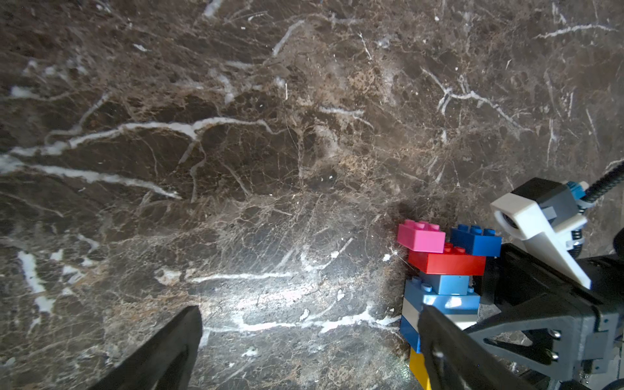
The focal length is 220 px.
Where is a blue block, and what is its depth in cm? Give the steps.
Location: (479, 241)
Endpoints: (474, 255), (477, 226)
Apparent span = √((477 - 474)² + (255 - 226)²) = 29 px
Physical span ≈ 2.8 cm
Depth = focal length × physical span / apparent span = 220 × 2.8 / 29 = 21.2 cm
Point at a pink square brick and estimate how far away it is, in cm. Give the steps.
Location: (421, 236)
Endpoints: (419, 251), (423, 221)
Apparent span = √((423 - 419)² + (251 - 221)²) = 30 px
Physical span ≈ 2.8 cm
Depth = focal length × physical span / apparent span = 220 × 2.8 / 30 = 20.5 cm
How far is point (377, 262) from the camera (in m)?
0.23
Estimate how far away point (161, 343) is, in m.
0.07
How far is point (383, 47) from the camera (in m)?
0.22
